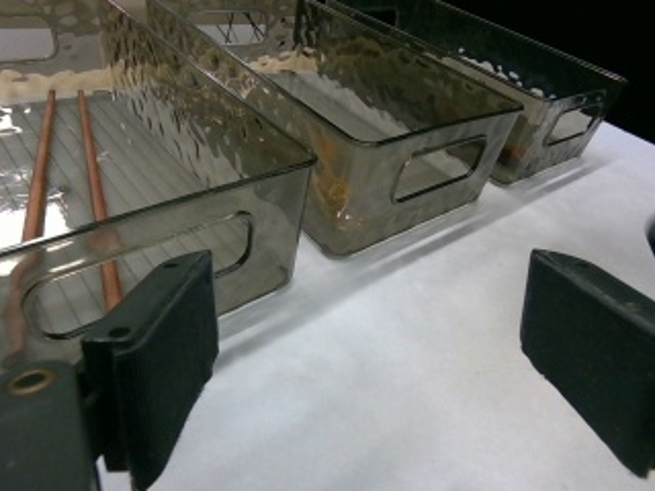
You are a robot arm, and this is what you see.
The z-distance from the camera to the point at column 355, row 111 is 42.1 centimeters.
The z-distance from the camera to the point at column 1, row 367 is 14.6 centimeters.
Of the point at column 461, row 469 and the point at column 490, row 322, nearest the camera position is the point at column 461, row 469.
